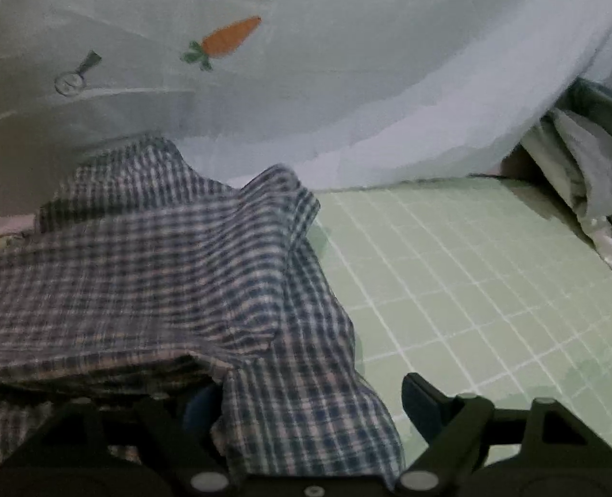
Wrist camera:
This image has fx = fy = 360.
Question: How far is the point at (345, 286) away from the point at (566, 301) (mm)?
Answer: The actual distance between the point at (345, 286) and the point at (566, 301) is close to 244 mm.

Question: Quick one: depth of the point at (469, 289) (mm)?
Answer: The point at (469, 289) appears at a camera distance of 301 mm.

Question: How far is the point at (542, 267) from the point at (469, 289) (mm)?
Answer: The distance from the point at (542, 267) to the point at (469, 289) is 134 mm.

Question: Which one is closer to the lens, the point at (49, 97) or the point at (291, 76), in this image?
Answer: Measured from the camera, the closer of the point at (49, 97) and the point at (291, 76) is the point at (49, 97).

